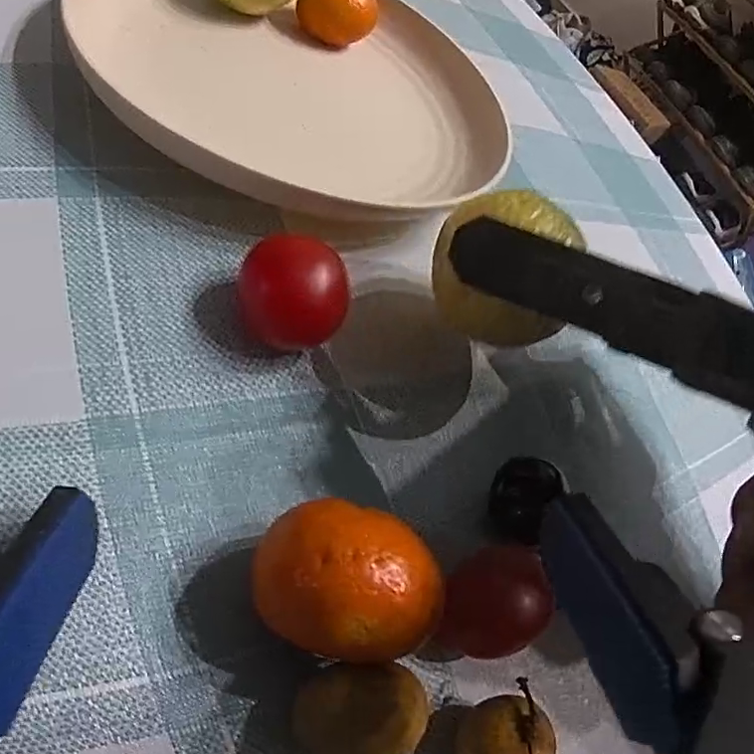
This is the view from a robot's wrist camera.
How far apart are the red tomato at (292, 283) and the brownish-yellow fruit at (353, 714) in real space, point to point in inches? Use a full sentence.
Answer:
The Euclidean distance from the red tomato at (292, 283) to the brownish-yellow fruit at (353, 714) measures 4.5in.
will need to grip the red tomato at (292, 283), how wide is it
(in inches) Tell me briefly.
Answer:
The breadth of the red tomato at (292, 283) is about 1.3in.
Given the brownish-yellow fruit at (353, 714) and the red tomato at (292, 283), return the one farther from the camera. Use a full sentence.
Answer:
Checking the brownish-yellow fruit at (353, 714) against the red tomato at (292, 283), the farther from the camera turns out to be the red tomato.
